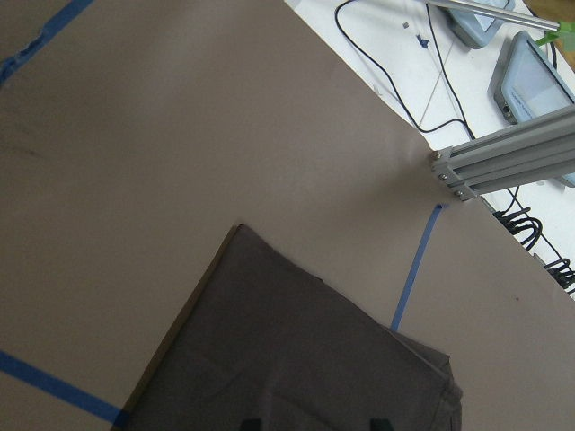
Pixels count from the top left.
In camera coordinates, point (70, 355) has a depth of 27.3 cm.
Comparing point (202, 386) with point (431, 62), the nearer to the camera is point (202, 386).
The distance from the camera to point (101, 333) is 28.5 cm.
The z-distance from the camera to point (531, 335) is 56.2 cm.
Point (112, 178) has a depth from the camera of 30.8 cm.
